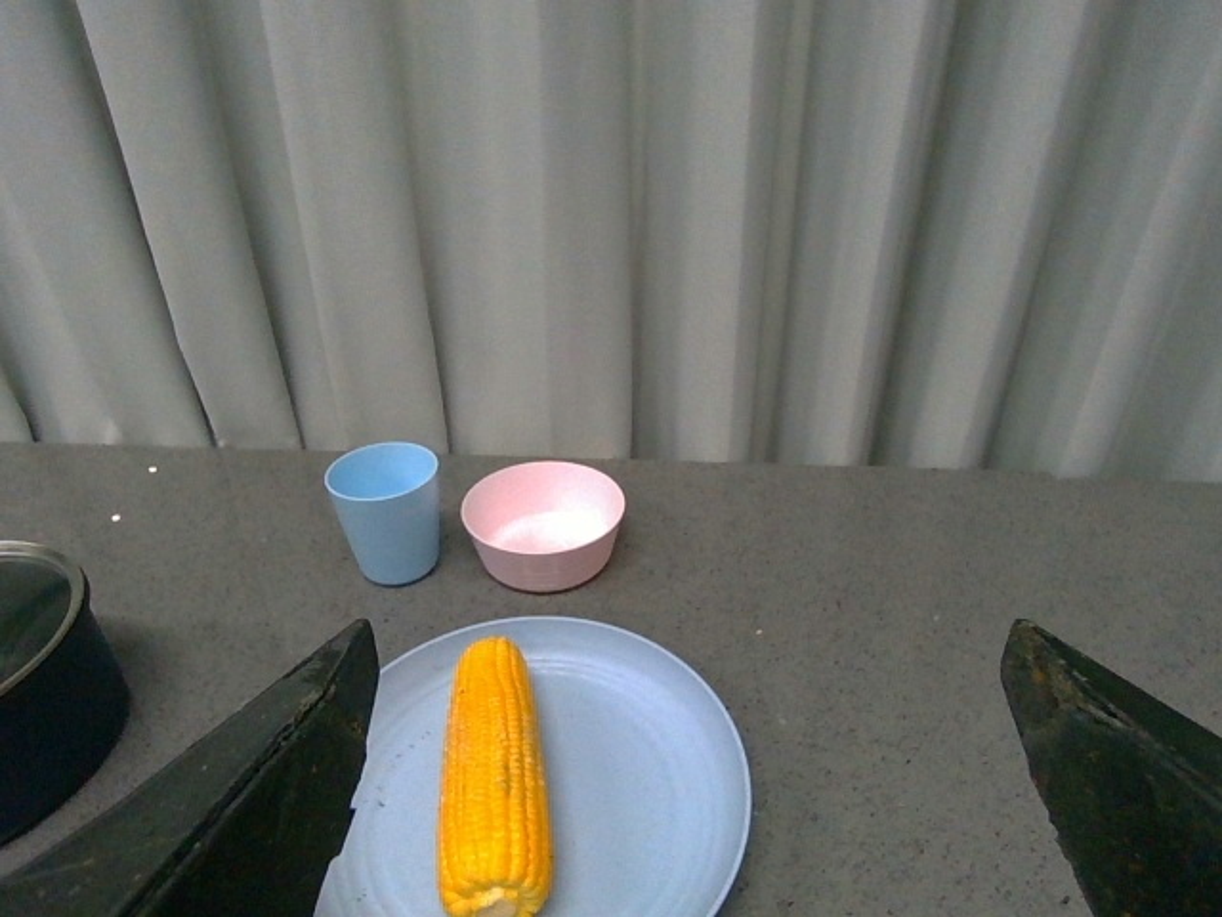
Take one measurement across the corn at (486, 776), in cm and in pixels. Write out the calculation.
Real size ≈ 4.9 cm
Endpoints: (442, 776), (545, 776)
Size in the image = 545 − 442 = 103 px
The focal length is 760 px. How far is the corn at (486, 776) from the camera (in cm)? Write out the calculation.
Depth = focal length × real size ÷ size in the image = 760 × 4.9 ÷ 103 = 36.2 cm
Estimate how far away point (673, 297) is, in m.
0.65
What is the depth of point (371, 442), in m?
0.71
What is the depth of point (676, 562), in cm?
57.7
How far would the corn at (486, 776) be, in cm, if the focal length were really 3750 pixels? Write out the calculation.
Depth = focal length × real size ÷ size in the image = 3750 × 4.9 ÷ 103 = 178.4 cm
